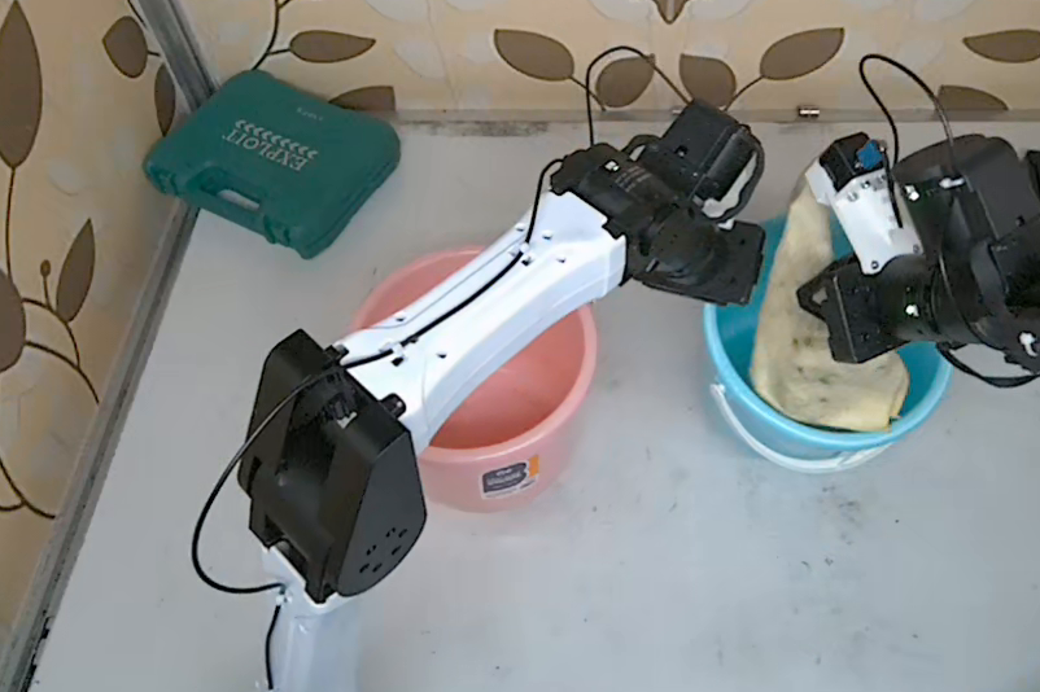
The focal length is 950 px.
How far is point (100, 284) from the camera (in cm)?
101.5
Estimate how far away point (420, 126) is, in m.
1.223
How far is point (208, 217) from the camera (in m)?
1.115
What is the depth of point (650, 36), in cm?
117.9
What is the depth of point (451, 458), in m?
0.778
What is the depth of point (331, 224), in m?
1.087
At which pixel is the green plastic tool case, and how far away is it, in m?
(297, 162), 1.109 m
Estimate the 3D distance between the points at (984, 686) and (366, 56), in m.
0.939
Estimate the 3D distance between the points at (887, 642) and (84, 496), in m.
0.773
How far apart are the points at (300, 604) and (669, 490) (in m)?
0.443
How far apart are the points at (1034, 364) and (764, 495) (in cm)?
46.2
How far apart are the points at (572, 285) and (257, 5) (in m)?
0.741
